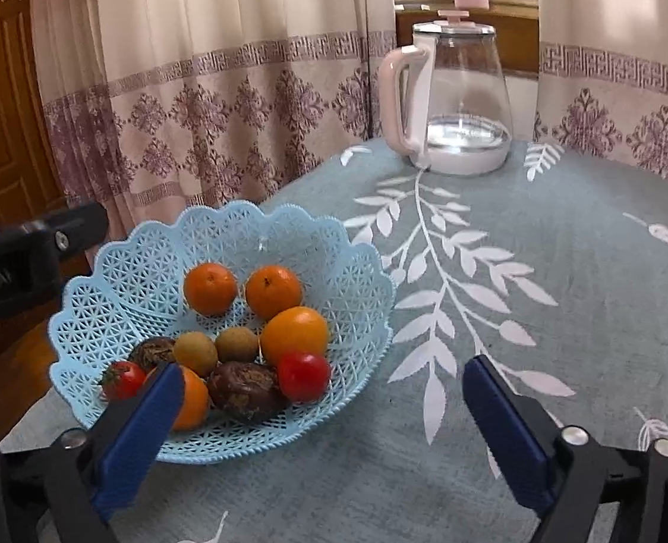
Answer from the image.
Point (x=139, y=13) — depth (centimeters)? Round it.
about 77 cm
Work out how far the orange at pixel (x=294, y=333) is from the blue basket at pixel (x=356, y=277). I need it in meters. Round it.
about 0.06 m
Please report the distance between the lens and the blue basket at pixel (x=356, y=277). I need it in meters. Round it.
about 0.25 m
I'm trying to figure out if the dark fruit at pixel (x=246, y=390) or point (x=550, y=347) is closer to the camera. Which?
the dark fruit at pixel (x=246, y=390)
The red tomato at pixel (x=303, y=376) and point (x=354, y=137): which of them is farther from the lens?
point (x=354, y=137)
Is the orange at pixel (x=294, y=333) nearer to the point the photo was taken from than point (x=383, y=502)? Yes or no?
no
